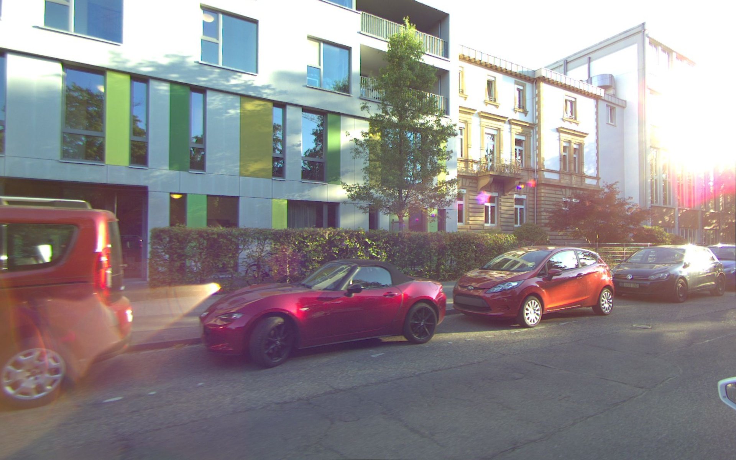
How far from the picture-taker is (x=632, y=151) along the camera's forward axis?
29994 mm

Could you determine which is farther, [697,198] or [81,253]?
[697,198]

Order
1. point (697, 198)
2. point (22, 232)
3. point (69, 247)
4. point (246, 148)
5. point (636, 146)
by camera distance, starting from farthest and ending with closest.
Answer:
point (697, 198), point (636, 146), point (246, 148), point (22, 232), point (69, 247)

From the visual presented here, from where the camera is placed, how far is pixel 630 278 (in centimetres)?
1027

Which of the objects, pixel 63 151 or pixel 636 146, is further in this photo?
pixel 636 146

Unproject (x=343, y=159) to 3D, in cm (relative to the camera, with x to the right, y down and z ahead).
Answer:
(-121, -309, 1658)

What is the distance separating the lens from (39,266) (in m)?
3.55

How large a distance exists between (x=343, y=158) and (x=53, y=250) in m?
13.6

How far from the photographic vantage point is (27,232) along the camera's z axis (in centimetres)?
460

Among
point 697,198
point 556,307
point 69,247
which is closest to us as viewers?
point 69,247

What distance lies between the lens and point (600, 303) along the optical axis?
26.7ft

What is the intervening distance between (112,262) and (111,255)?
13 centimetres

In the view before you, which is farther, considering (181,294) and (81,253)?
(181,294)

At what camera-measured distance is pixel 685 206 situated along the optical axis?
33.1 meters

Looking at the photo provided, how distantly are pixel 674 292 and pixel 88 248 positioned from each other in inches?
501

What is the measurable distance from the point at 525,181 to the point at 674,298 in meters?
16.5

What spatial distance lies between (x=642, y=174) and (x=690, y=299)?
2458 cm

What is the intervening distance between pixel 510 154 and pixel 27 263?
76.5 ft

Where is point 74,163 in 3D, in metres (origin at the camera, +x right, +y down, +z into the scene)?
(-9.28, -2.10, 11.82)

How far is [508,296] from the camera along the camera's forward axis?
22.3 ft

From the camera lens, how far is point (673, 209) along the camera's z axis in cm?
3191

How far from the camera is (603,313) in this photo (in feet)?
24.4

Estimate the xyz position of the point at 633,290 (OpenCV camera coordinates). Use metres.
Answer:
(7.69, 1.62, 11.07)
